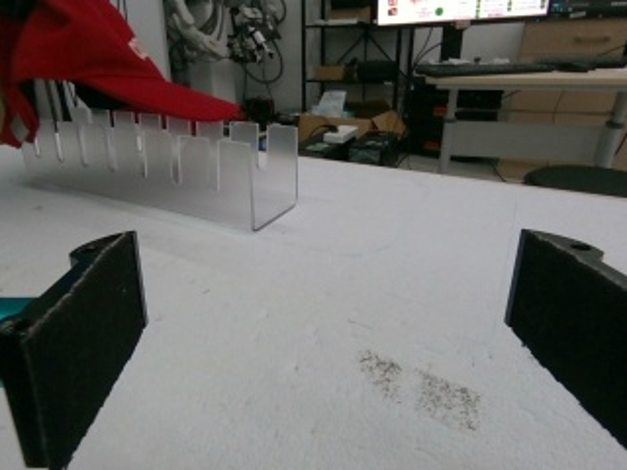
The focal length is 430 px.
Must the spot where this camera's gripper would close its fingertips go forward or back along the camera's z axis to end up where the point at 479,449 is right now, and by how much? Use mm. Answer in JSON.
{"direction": "forward", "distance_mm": 41}

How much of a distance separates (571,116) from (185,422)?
2.472 meters

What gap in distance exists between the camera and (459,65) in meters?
1.481

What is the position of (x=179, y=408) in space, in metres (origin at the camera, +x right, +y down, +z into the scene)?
(-0.053, 0.069, 0.165)

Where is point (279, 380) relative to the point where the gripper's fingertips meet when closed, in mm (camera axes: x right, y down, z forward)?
(-15, 56, 68)

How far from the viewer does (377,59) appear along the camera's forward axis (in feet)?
10.561

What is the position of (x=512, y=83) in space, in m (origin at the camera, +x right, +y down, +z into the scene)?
(0.589, -0.453, 1.314)

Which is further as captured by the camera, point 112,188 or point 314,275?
point 112,188

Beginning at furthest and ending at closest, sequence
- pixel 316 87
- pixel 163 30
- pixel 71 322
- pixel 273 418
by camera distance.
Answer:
pixel 316 87, pixel 163 30, pixel 273 418, pixel 71 322

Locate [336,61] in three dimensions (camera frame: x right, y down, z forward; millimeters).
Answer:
(171, -1373, 3387)

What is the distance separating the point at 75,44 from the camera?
0.349 meters

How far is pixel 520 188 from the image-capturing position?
40.0cm

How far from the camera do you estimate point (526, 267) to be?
0.325ft

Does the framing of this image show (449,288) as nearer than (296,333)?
No

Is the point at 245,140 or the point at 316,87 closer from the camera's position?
the point at 245,140

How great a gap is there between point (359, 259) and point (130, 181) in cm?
21.3

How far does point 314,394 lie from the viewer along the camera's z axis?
0.174 meters

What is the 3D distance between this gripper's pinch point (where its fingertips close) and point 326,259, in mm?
166

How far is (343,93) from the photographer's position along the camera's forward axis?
2824 millimetres

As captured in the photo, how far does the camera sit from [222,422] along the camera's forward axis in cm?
16.0

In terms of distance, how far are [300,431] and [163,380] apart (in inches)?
2.51

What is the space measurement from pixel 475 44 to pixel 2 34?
2.792m

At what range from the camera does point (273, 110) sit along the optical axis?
350.5 centimetres

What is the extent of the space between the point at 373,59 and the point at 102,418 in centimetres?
342.5

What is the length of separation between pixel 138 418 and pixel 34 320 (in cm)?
12.0

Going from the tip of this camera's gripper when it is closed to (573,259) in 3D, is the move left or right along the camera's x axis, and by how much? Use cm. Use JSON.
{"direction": "right", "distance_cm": 4.9}

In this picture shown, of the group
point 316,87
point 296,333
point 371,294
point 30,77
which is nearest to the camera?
point 296,333
